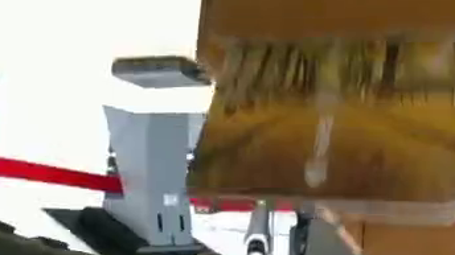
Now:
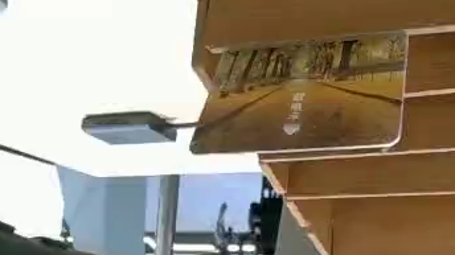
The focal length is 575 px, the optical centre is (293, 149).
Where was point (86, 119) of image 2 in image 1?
[116, 63]
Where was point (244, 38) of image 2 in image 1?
[258, 28]
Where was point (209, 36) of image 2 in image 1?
[214, 22]
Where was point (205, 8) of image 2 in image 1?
out of view
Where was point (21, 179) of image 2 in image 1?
[71, 98]
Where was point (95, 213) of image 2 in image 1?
[139, 140]
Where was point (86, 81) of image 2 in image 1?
[110, 25]
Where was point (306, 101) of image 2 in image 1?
[335, 130]
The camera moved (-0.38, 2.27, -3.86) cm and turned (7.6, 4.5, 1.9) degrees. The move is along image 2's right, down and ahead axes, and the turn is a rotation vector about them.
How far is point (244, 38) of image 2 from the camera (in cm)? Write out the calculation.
Match in image 1: (258, 28)
Lens distortion: small
Corrected for the turn = (258, 28) rotated by (-7.6, -4.5, -1.9) degrees = (211, 107)
Shift in y = 107 - 38 = 69 px
Pixels from centre = 107 - 149 = -42 px
Depth = (focal length * move down - pixels from centre * move ahead) / shift = (575 * 2.27 - (-42) * (-3.86)) / 69 = (1305.25 - 162.12) / 69 = 1143.13 / 69 = 16.6 cm
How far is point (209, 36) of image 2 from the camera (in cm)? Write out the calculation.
Match in image 1: (214, 22)
Lens distortion: small
Corrected for the turn = (214, 22) rotated by (-7.6, -4.5, -1.9) degrees = (166, 102)
Shift in y = 102 - 36 = 66 px
Pixels from centre = 102 - 149 = -47 px
Depth = (focal length * move down - pixels from centre * move ahead) / shift = (575 * 2.27 - (-47) * (-3.86)) / 66 = (1305.25 - 181.42) / 66 = 1123.83 / 66 = 17.0 cm
